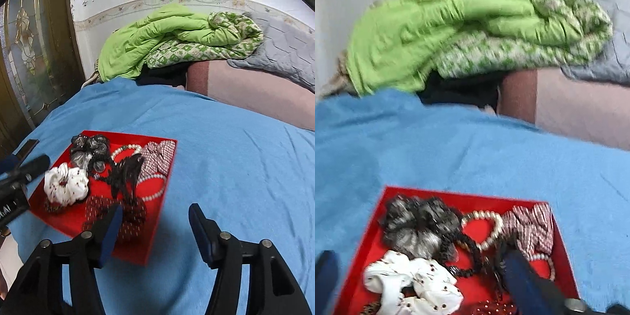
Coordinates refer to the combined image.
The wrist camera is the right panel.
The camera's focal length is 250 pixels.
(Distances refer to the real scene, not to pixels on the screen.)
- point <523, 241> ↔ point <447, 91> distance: 540 millimeters
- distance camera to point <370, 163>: 418 millimeters
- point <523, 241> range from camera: 285 millimeters
